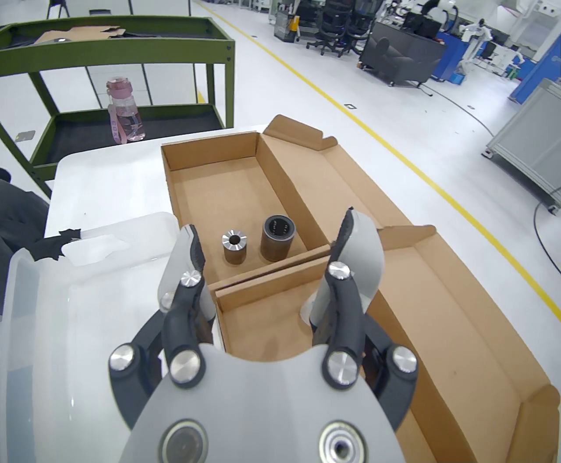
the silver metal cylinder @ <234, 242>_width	0.035 m.
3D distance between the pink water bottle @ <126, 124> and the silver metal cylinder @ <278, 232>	0.775 m.
